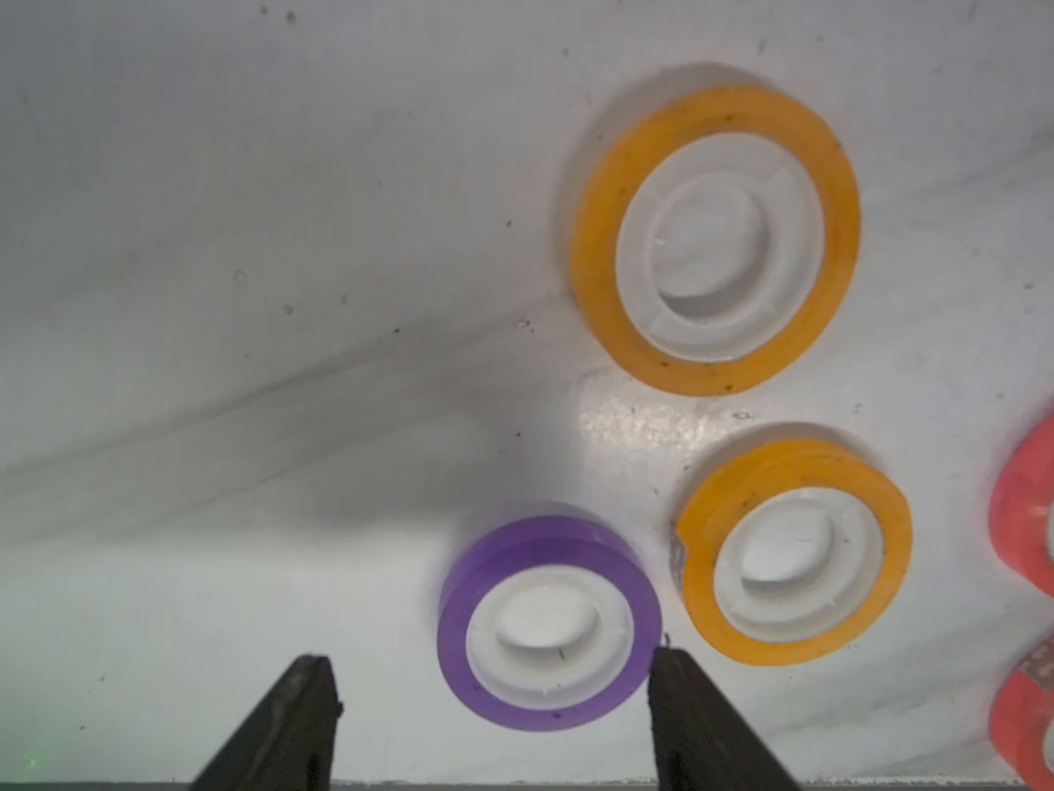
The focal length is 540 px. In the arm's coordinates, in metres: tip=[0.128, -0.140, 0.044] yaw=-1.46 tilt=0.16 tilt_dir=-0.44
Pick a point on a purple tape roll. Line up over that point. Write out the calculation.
Purple tape roll: at (554, 546)
Going straight down, the gripper lands at: (458, 548)
Error right in the picture ≈ 0.021 m
Error up in the picture ≈ 0.003 m
Picture right, in the arm's axes = (cos(yaw), sin(yaw)) = (cos(-1.46), sin(-1.46)) = (0.111, -0.994)
Picture up, in the arm's axes = (-sin(yaw), cos(yaw)) = (0.994, 0.111)
Move = error right × picture right + error up × picture up = 0.021 × (0.111, -0.994) + 0.003 × (0.994, 0.111) = (0.005, -0.021) m
Target = tip + move = (0.128, -0.140) + (0.005, -0.021) = (0.133, -0.161) m
Length of the move = √(0.005² + (-0.021)²) = 0.022 m
Lined up before moving (within 0.02 m)? 0.022 ≥ 0.02, so no
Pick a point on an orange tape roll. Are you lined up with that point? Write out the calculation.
Orange tape roll: at (769, 610)
Going straight down, the gripper lands at: (458, 548)
Error right in the picture ≈ 0.079 m
Error up in the picture ≈ -0.022 m
Picture right, in the arm's axes = (cos(yaw), sin(yaw)) = (cos(-1.46), sin(-1.46)) = (0.111, -0.994)
Picture up, in the arm's axes = (-sin(yaw), cos(yaw)) = (0.994, 0.111)
Move = error right × picture right + error up × picture up = 0.079 × (0.111, -0.994) + (-0.022) × (0.994, 0.111) = (-0.013, -0.081) m
Target = tip + move = (0.128, -0.140) + (-0.013, -0.081) = (0.115, -0.221) m
Length of the move = √((-0.013)² + (-0.081)²) = 0.082 m
Lined up (within 0.02 m)? 0.082 ≥ 0.02, so no
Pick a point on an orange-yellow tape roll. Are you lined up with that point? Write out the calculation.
Orange-yellow tape roll: at (791, 465)
Going straight down, the gripper lands at: (458, 548)
Error right in the picture ≈ 0.074 m
Error up in the picture ≈ 0.020 m
Picture right, in the arm's axes = (cos(yaw), sin(yaw)) = (cos(-1.46), sin(-1.46)) = (0.111, -0.994)
Picture up, in the arm's axes = (-sin(yaw), cos(yaw)) = (0.994, 0.111)
Move = error right × picture right + error up × picture up = 0.074 × (0.111, -0.994) + 0.020 × (0.994, 0.111) = (0.028, -0.071) m
Target = tip + move = (0.128, -0.140) + (0.028, -0.071) = (0.156, -0.211) m
Length of the move = √(0.028² + (-0.071)²) = 0.076 m
Lined up (within 0.02 m)? 0.076 ≥ 0.02, so no
